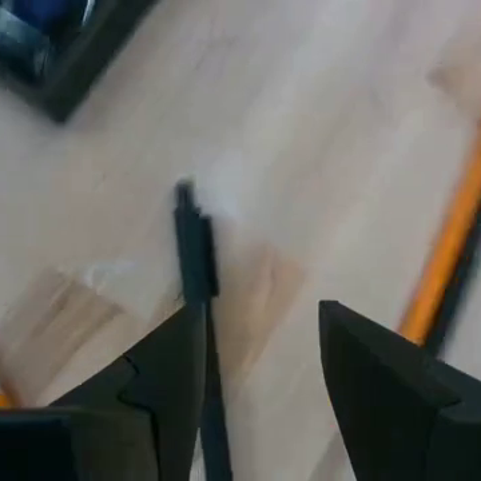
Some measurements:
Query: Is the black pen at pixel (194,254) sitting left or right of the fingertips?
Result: left
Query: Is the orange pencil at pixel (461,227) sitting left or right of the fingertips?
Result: right
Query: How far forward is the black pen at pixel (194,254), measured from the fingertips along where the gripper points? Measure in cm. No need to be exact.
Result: 5 centimeters
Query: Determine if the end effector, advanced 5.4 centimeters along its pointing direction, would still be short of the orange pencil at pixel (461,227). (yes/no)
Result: yes
